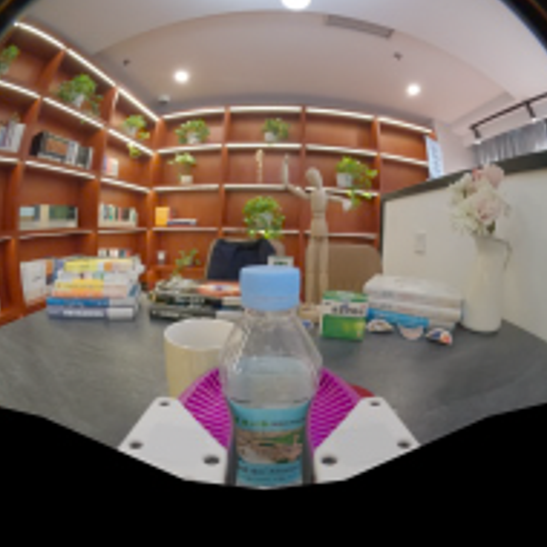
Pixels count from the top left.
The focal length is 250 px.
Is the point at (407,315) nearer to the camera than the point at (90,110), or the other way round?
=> point at (407,315)
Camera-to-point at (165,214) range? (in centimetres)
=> 245
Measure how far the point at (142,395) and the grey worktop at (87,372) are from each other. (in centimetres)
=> 10
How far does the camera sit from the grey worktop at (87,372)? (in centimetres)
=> 25
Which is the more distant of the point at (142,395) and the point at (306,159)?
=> point at (306,159)
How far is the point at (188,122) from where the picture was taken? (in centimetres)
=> 220
